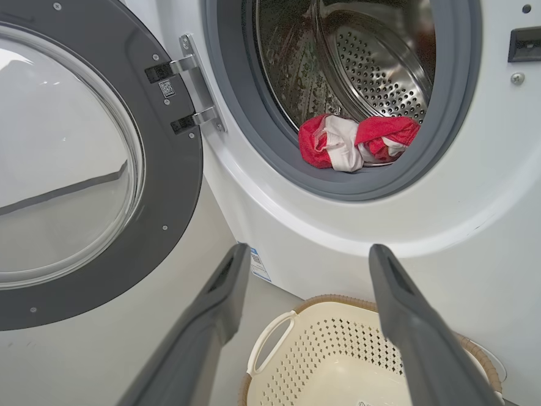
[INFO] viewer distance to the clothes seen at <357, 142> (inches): 17
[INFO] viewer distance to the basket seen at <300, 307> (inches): 18
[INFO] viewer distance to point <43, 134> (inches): 16
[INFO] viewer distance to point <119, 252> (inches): 19
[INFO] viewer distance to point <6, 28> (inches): 14
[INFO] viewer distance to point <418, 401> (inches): 2
